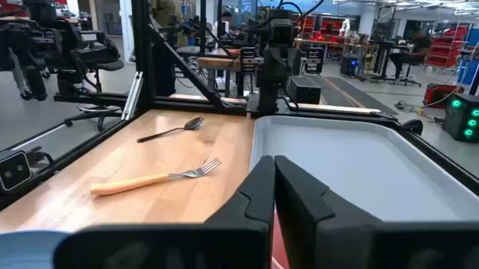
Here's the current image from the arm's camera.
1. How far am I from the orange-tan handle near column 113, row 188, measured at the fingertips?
360mm
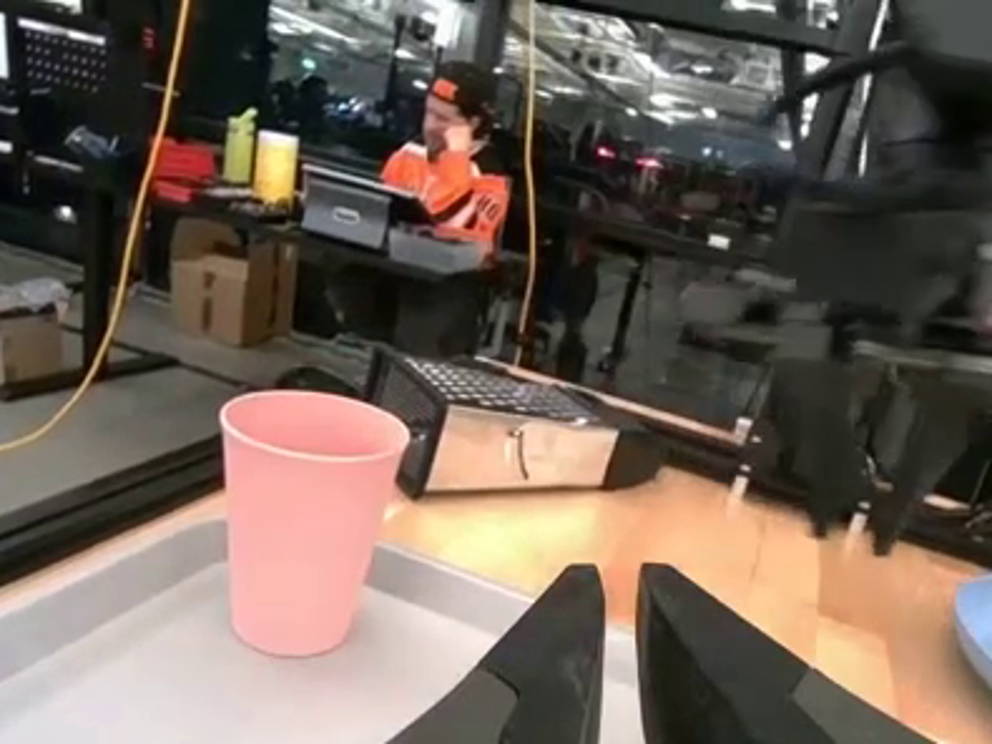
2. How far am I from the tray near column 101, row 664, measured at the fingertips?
308mm
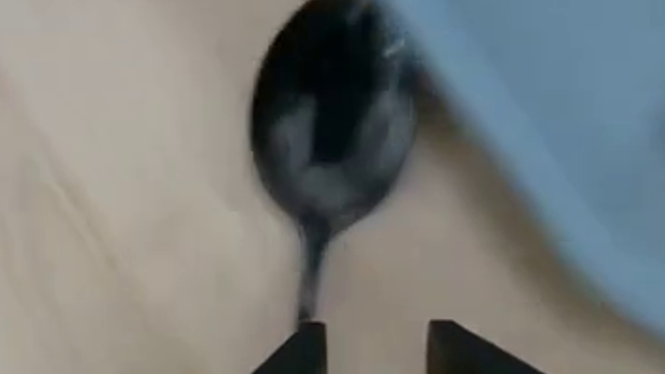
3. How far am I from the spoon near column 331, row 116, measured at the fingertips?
66mm
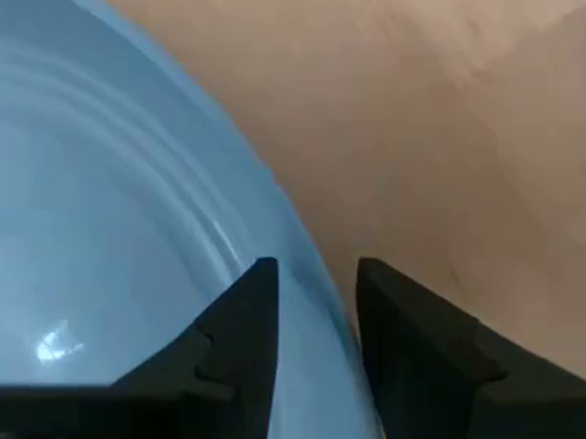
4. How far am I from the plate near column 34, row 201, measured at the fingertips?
85mm
